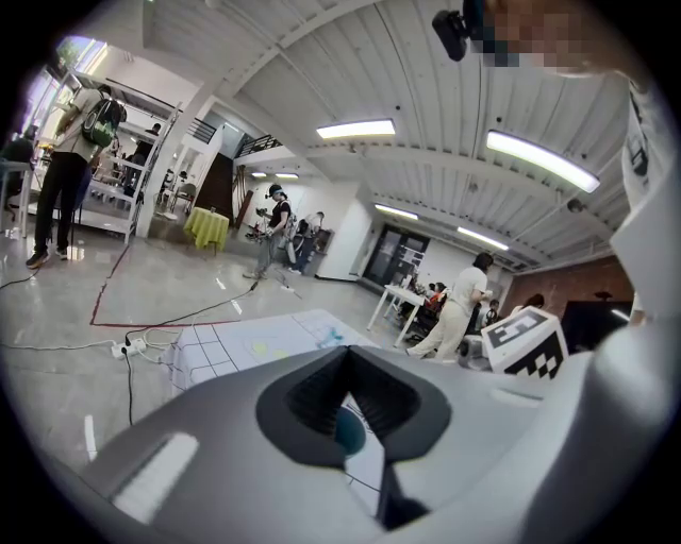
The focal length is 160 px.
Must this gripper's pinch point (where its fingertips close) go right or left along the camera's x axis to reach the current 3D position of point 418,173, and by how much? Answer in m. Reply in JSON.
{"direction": "right", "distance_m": 1.394}

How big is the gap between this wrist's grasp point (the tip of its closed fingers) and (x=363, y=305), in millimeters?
3699

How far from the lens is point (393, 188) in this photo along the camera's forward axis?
11.630ft

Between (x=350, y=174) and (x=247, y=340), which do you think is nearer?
(x=247, y=340)

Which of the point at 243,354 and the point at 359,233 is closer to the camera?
the point at 243,354

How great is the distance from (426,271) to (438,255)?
661 millimetres

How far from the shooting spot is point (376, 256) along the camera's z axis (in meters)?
5.392

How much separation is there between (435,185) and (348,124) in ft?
6.558

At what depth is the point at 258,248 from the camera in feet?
11.439

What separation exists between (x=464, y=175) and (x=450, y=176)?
0.252 metres

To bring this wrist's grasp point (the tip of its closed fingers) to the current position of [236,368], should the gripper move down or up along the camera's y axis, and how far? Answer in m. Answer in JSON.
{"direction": "down", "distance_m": 0.170}

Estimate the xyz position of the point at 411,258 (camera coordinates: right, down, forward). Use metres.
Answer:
(2.190, -0.388, 4.872)

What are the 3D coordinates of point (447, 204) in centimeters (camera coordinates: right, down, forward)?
(230.3, -146.3, 301.2)

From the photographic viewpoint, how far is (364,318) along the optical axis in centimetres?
294.3

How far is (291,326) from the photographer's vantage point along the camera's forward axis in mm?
555

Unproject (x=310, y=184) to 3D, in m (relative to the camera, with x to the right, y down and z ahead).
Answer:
(-0.984, -2.642, 4.485)

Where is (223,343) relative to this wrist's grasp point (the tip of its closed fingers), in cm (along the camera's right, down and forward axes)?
(-31.1, 13.4, 22.4)

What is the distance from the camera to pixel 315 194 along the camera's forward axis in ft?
14.291

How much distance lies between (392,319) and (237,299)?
3035mm

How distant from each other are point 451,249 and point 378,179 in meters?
3.205

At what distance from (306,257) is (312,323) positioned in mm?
3228

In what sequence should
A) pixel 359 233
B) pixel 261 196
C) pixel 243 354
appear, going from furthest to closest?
pixel 261 196 > pixel 359 233 > pixel 243 354

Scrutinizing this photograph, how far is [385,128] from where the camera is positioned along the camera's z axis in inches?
55.10

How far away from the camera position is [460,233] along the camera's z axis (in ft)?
12.124

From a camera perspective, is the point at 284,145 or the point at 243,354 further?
the point at 284,145

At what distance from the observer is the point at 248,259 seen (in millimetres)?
3060

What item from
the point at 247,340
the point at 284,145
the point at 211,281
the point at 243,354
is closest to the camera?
the point at 243,354
